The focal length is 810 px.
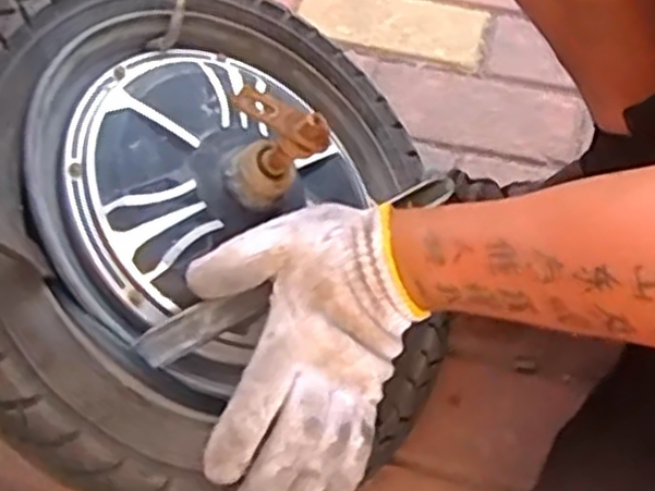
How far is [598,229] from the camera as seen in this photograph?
14.22 inches

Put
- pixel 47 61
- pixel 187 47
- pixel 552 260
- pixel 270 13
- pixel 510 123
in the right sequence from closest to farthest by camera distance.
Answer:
pixel 552 260 < pixel 47 61 < pixel 187 47 < pixel 270 13 < pixel 510 123

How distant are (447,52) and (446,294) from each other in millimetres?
427

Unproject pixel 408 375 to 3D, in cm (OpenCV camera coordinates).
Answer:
(5.2, 8.4, 53.1)

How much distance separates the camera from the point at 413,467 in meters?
0.559

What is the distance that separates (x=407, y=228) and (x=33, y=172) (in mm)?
208

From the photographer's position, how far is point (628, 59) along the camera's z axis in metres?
0.505

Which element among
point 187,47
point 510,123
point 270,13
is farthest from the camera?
point 510,123

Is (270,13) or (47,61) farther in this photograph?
(270,13)

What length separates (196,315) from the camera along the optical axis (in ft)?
1.435

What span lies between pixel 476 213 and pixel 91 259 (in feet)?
0.684

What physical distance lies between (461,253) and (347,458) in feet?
0.433

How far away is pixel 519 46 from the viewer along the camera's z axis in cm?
81.2

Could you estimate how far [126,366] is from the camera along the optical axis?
0.404m

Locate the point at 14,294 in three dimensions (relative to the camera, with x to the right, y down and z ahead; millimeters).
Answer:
(-155, 24, 397)

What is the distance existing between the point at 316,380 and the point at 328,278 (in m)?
0.055

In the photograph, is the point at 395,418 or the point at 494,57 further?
the point at 494,57

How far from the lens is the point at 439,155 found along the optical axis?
732 millimetres

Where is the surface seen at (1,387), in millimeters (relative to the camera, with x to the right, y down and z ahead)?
(-155, 67, 381)

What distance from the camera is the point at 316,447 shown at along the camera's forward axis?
0.428 m

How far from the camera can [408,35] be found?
812 millimetres

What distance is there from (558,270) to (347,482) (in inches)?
6.86
